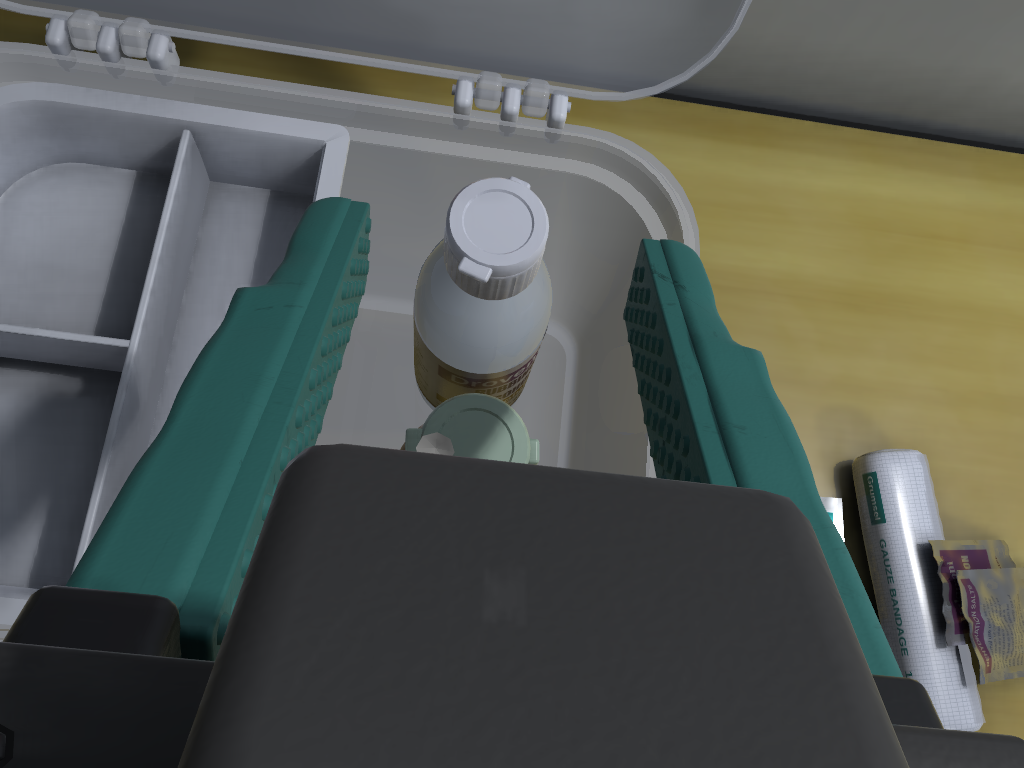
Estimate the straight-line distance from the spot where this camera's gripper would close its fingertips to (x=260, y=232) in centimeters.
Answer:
13.3

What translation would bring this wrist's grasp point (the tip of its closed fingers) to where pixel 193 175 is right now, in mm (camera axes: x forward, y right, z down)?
(92, -92, -38)

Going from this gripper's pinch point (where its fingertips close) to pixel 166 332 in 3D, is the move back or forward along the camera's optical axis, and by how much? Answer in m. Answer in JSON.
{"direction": "forward", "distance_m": 0.086}

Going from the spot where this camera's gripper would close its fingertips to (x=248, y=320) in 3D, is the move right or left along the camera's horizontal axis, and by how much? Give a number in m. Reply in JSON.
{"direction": "left", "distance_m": 0.034}

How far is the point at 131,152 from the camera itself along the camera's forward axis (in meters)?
0.27

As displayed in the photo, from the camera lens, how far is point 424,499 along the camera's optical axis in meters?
0.05

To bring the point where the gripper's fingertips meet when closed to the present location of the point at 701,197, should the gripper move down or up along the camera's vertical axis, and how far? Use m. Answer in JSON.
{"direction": "up", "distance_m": 0.056}

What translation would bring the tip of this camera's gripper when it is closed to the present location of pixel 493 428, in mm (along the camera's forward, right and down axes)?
(35, -2, 34)

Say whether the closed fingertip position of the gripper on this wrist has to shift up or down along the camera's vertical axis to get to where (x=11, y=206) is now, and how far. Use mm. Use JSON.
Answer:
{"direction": "up", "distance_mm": 30}

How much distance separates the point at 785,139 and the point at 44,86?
11.35 inches

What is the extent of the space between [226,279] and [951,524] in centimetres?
28.2

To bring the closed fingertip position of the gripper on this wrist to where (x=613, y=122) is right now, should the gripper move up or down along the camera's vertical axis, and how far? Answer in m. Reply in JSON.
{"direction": "up", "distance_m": 0.089}

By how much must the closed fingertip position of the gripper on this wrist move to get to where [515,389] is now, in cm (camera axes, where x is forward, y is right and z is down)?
(13.2, 0.3, 2.5)

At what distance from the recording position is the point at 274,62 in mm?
371

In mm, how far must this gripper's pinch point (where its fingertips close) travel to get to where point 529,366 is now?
120

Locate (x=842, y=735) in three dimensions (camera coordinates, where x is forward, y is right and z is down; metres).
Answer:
(0.038, 0.014, 0.015)

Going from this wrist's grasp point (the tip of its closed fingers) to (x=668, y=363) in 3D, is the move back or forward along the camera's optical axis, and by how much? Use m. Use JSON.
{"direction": "back", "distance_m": 0.035}

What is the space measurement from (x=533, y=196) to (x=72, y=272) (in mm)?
144

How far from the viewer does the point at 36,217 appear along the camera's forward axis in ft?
0.88

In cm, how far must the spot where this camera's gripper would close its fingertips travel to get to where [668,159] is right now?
23.3
